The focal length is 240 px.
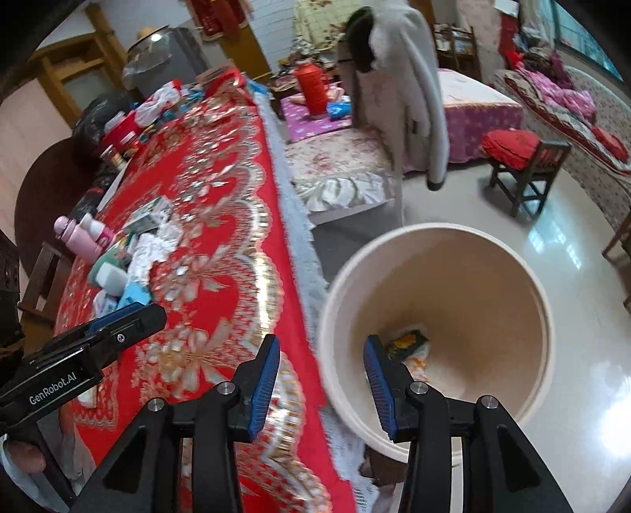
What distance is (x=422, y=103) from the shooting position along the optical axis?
419 mm

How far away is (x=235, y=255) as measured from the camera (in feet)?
0.875

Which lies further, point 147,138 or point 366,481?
point 147,138

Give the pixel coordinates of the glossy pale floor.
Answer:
(568,245)

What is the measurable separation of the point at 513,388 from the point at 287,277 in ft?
1.000

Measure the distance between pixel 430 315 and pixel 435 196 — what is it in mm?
1014

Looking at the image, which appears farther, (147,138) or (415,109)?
(147,138)

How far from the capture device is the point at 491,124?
0.955 m

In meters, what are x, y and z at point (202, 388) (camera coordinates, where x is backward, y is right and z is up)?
(-0.197, -0.109, -0.103)

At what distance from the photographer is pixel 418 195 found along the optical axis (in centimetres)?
119.6

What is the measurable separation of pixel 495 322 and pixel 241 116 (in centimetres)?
75.1

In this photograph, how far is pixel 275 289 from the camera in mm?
239

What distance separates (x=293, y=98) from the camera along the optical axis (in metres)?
1.325

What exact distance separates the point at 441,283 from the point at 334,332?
197mm

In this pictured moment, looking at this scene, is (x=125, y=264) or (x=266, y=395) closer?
(x=266, y=395)

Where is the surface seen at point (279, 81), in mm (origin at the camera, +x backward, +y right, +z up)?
(-1789, -368, 1958)

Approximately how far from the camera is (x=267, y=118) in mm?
591

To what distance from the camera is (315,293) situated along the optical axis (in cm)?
33.5

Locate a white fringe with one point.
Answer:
(303, 237)

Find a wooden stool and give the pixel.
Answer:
[524,170]

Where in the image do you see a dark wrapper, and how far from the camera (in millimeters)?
(409, 339), 423 millimeters
